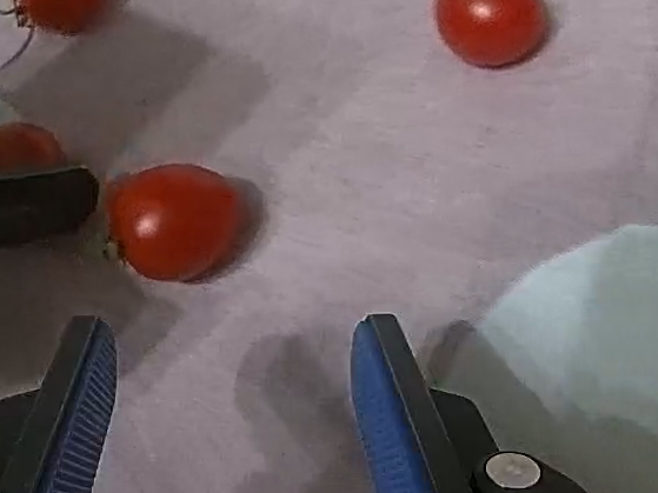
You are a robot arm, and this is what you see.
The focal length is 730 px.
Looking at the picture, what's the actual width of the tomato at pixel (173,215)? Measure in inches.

It's about 1.2 inches across.

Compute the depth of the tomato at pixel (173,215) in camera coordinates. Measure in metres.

Close to 0.164 metres.

